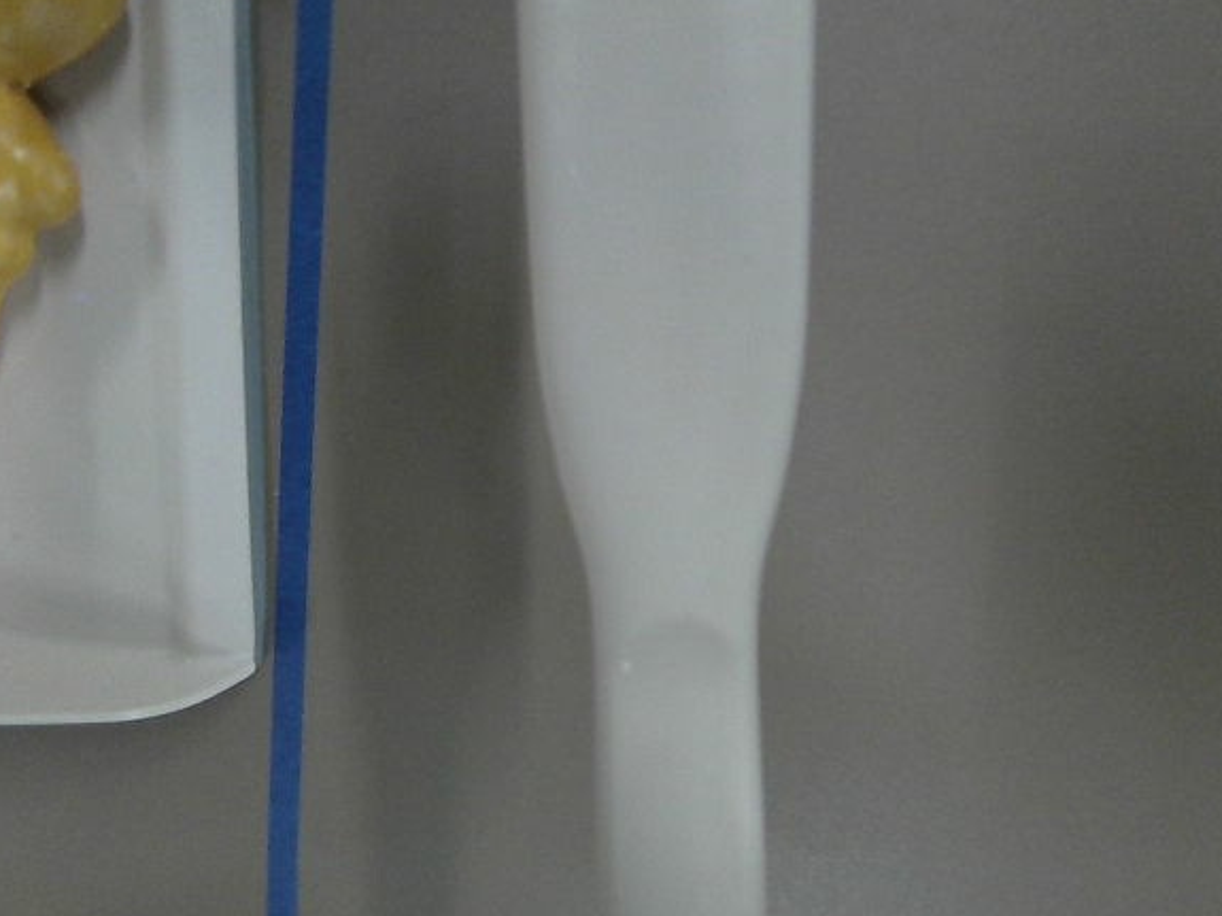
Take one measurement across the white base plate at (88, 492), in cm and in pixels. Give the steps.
Actual size ≈ 19.7 cm
Edges: (87, 58), (87, 721)
Size in the image = 721 − 58 = 663 px
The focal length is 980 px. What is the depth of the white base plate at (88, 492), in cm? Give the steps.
Distance = focal length × actual size / size in the image = 980 × 19.7 / 663 = 29.1 cm
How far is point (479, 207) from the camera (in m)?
0.287
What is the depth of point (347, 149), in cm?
28.4
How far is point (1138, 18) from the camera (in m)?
0.280
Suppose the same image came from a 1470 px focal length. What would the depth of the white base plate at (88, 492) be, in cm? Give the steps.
Distance = focal length × actual size / size in the image = 1470 × 19.7 / 663 = 43.7 cm
